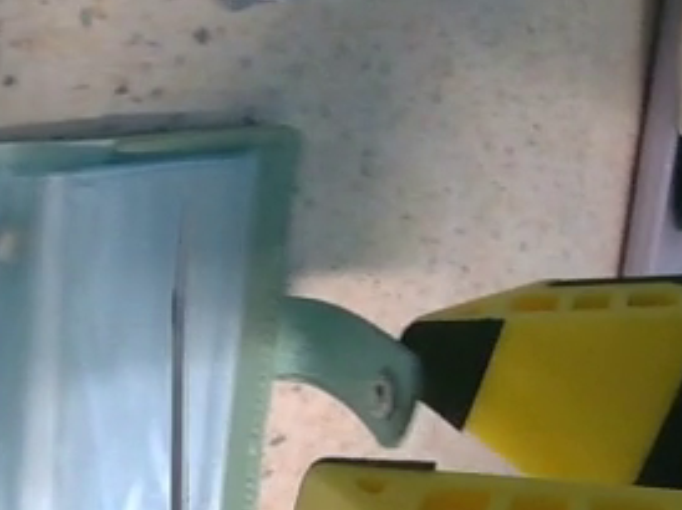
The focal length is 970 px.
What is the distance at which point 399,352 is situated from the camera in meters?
0.210

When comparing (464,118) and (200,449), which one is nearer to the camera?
(200,449)

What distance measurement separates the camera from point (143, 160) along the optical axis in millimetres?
172

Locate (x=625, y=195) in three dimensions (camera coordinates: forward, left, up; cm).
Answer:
(45.8, -12.2, 2.5)

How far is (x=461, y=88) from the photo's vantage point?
0.949 feet

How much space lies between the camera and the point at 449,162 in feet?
0.972

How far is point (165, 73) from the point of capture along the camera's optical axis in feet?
0.594

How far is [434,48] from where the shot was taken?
0.270 metres

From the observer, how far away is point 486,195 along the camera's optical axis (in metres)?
0.326

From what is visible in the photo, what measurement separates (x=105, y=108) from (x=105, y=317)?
37 mm

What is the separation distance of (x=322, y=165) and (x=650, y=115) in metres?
0.246

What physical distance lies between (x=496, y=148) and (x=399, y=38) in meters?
0.079

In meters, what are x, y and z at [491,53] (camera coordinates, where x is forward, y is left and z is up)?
(0.301, -0.042, 0.058)

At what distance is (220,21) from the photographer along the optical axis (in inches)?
7.51

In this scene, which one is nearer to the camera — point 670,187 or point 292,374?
point 292,374

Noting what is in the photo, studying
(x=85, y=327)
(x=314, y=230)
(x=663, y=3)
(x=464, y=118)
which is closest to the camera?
(x=85, y=327)

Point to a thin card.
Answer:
(180, 459)

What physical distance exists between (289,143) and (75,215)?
71 mm
